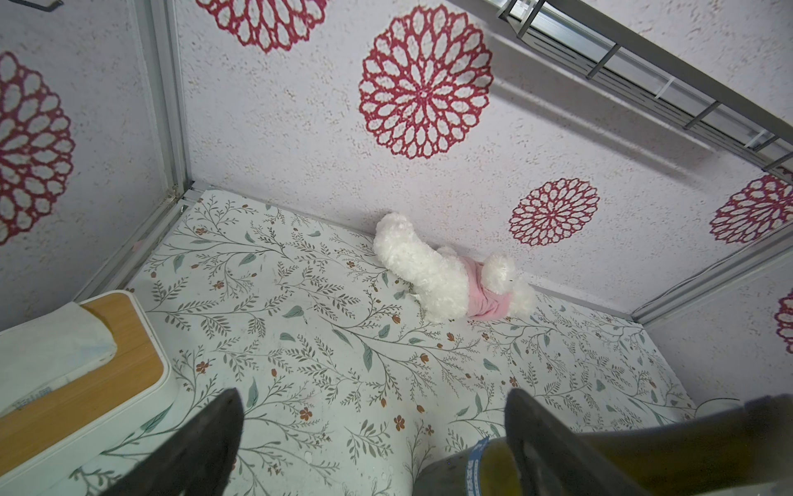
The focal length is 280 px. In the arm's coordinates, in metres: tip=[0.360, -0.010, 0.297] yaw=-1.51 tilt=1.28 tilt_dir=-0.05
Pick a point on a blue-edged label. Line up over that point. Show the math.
Blue-edged label: at (475, 459)
Spot straight below the gripper: below the image
Gap right in the image ≈ 0.149 m
Gap up in the image ≈ 0.017 m
Image right, in the arm's axes = (cos(yaw), sin(yaw)) = (cos(-1.51), sin(-1.51)) = (0.061, -0.998)
Image up, in the arm's axes = (-sin(yaw), cos(yaw)) = (0.998, 0.061)
Move = gap right × image right + gap up × image up = 0.149 × (0.061, -0.998) + 0.017 × (0.998, 0.061) = (0.026, -0.148) m
New position = tip + move = (0.360, -0.010) + (0.026, -0.148) = (0.386, -0.158) m
Length of the move = √(0.026² + (-0.148)²) = 0.150 m
Lined up to begin with (within 0.02 m)? 0.150 ≥ 0.02, so no
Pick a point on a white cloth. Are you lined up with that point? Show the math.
White cloth: at (53, 348)
Spot straight below the gripper: below the image
Gap right in the image ≈ -0.228 m
Gap up in the image ≈ 0.081 m
Image right, in the arm's axes = (cos(yaw), sin(yaw)) = (cos(-1.51), sin(-1.51)) = (0.061, -0.998)
Image up, in the arm's axes = (-sin(yaw), cos(yaw)) = (0.998, 0.061)
Move = gap right × image right + gap up × image up = -0.228 × (0.061, -0.998) + 0.081 × (0.998, 0.061) = (0.067, 0.232) m
New position = tip + move = (0.360, -0.010) + (0.067, 0.232) = (0.427, 0.222) m
Length of the move = √(0.067² + 0.232²) = 0.241 m
Lined up (within 0.02 m)? 0.241 ≥ 0.02, so no
